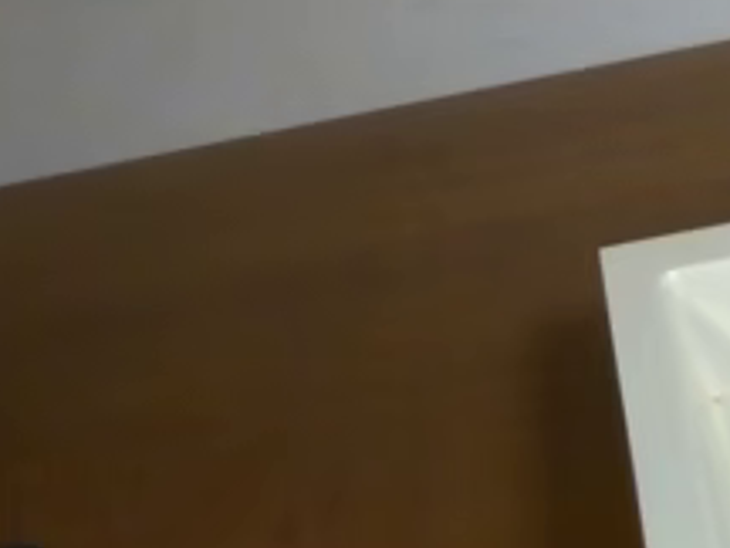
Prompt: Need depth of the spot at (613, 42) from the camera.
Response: 59.0 centimetres

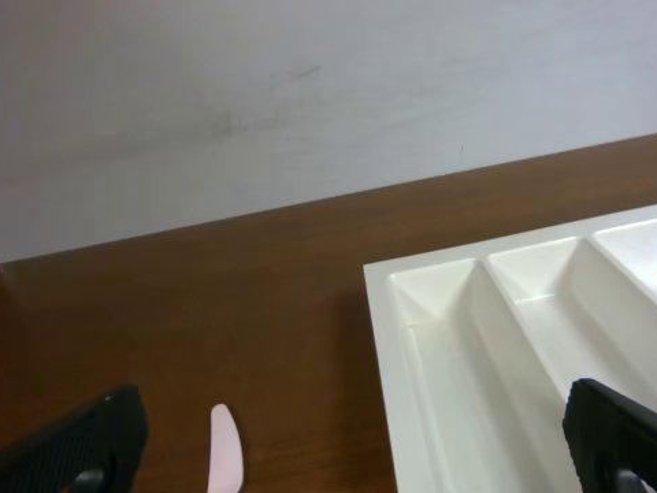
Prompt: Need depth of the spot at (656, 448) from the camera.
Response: 6.4 centimetres

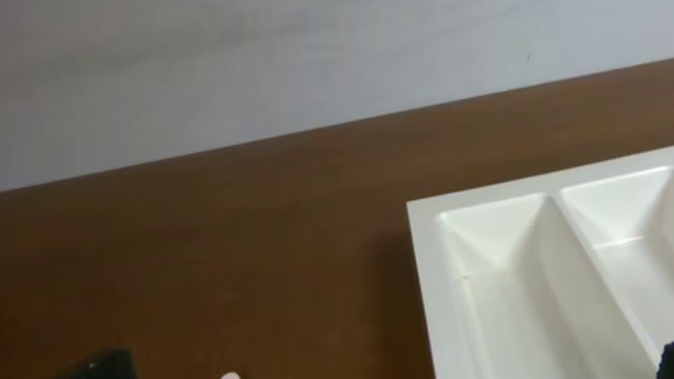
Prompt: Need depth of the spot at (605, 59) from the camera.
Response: 56.4 centimetres

